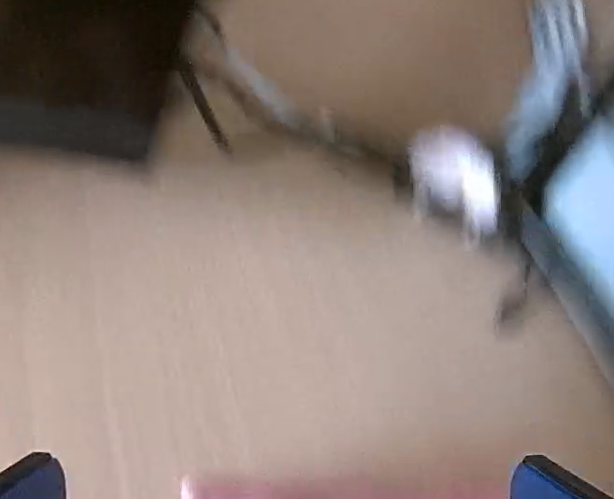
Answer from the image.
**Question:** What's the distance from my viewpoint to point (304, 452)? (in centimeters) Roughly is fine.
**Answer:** 30 centimeters

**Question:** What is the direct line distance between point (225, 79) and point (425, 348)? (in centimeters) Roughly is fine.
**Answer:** 21 centimeters

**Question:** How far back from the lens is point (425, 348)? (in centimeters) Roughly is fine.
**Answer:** 40 centimeters

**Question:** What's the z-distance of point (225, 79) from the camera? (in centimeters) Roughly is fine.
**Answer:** 45 centimeters

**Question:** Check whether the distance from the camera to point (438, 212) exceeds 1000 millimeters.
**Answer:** No

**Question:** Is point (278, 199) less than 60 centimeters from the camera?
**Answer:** Yes

